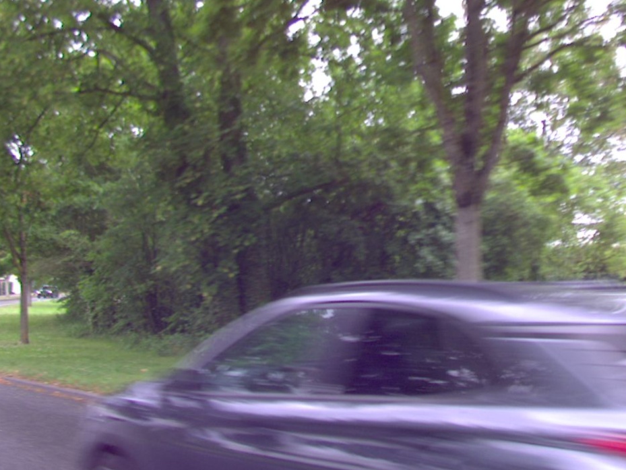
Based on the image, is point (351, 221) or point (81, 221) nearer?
point (351, 221)

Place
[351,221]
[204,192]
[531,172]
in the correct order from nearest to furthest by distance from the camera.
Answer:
1. [531,172]
2. [204,192]
3. [351,221]

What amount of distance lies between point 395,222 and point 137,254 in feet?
39.6

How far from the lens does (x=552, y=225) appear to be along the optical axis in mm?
15792

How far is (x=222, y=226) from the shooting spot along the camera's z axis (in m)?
14.3

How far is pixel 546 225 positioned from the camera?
616 inches

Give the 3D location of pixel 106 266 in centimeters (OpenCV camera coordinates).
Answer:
(-650, 102, 2271)

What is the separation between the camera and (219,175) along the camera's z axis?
13.6 metres

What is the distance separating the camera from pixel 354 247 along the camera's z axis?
1536cm

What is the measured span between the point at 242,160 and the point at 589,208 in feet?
25.5

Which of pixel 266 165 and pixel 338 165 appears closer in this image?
pixel 338 165

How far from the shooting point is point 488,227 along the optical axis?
665 inches

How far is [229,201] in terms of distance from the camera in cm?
1396

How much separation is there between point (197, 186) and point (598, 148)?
14006 mm

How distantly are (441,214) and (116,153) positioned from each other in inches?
372

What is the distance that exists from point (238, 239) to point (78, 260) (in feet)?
46.2

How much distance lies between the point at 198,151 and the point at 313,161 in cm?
238

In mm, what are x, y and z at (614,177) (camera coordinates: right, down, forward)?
(6557, -1235, 13984)

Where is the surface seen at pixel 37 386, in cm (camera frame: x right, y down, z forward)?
(-452, 247, 1182)

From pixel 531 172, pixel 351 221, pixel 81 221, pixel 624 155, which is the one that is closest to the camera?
pixel 531 172

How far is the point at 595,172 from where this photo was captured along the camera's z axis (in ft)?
46.0

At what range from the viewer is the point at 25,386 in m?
12.0

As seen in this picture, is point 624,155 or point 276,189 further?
point 624,155
